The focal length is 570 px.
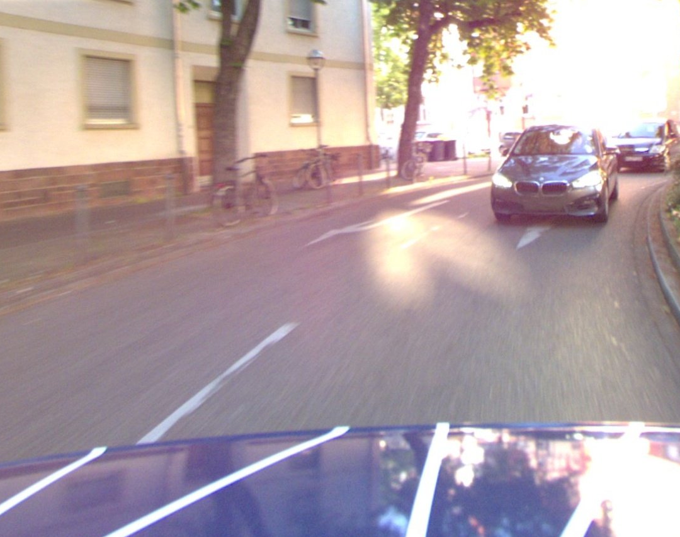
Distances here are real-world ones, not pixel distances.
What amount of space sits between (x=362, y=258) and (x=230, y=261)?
1883 millimetres

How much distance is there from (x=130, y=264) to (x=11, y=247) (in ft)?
9.65

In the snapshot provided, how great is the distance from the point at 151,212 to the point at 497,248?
8630 millimetres

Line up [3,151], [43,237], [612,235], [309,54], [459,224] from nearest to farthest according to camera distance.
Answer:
[612,235] → [459,224] → [43,237] → [3,151] → [309,54]

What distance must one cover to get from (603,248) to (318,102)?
45.3 ft

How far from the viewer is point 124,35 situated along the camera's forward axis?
1379 centimetres

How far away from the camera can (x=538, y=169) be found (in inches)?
332

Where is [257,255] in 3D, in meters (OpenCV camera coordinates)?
(-1.10, -0.22, 8.75)

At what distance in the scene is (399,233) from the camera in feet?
30.7

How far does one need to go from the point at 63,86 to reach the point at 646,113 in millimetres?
30793

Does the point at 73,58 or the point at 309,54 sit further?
the point at 309,54

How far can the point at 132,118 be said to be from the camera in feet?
47.0

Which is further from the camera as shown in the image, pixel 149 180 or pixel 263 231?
pixel 149 180

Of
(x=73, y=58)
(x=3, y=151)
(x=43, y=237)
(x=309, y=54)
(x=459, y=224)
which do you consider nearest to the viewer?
(x=459, y=224)

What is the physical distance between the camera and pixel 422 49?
1621cm

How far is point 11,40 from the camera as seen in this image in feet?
38.8

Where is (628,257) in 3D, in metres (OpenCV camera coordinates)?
(3.60, -0.09, 6.78)

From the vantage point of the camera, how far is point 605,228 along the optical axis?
27.9 ft

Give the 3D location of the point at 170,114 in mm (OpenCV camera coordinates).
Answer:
(-4215, -3951, 15121)

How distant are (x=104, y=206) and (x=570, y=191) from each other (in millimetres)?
10368

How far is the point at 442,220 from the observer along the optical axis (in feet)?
33.8

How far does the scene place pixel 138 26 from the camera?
14015 millimetres

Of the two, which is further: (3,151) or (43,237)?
(3,151)
